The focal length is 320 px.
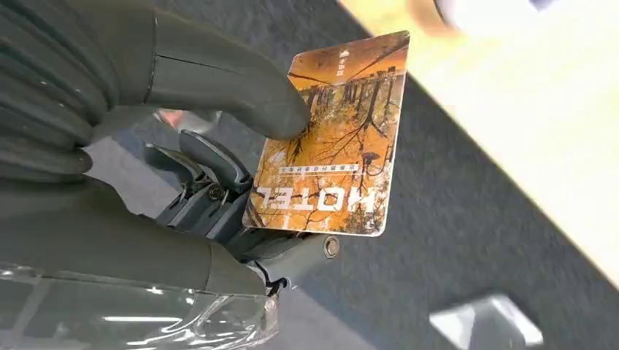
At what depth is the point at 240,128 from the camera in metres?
1.10

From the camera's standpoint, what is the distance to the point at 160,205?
145.1 cm

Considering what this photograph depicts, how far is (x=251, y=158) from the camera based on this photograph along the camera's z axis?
46.05 inches
